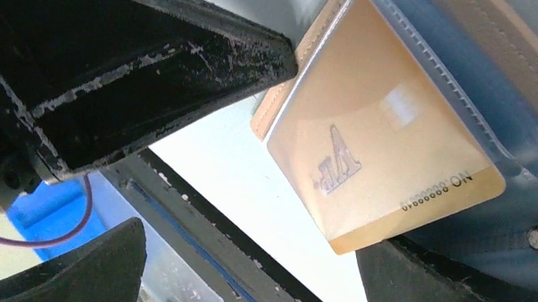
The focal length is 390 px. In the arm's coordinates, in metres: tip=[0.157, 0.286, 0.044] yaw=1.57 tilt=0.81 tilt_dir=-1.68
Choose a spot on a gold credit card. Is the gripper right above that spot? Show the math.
Gold credit card: at (376, 151)
Going straight down, the gripper lands at: (305, 181)
Error right in the image ≈ 0.033 m
Error up in the image ≈ 0.051 m
Image right, in the arm's axes = (cos(yaw), sin(yaw)) = (cos(1.57), sin(1.57)) = (0.001, 1.000)
Image up, in the arm's axes = (-sin(yaw), cos(yaw)) = (-1.000, 0.001)
Move = error right * image right + error up * image up = 0.033 * (0.001, 1.000) + 0.051 * (-1.000, 0.001) = (-0.051, 0.033) m
New position = tip + move = (0.157, 0.286) + (-0.051, 0.033) = (0.106, 0.319) m
Length of the move = sqrt((-0.051)^2 + 0.033^2) = 0.061 m
Lined up (within 0.02 m)? 0.061 >= 0.02, so no
